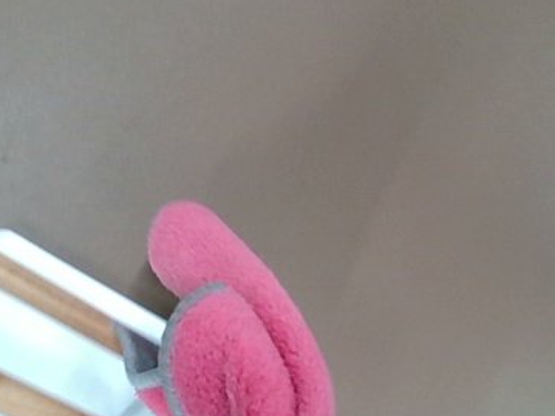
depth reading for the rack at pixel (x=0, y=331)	0.341 metres.
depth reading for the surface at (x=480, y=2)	0.545 metres.
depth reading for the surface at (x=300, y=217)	0.432 metres.
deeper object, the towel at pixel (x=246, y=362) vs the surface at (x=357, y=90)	The surface at (x=357, y=90).
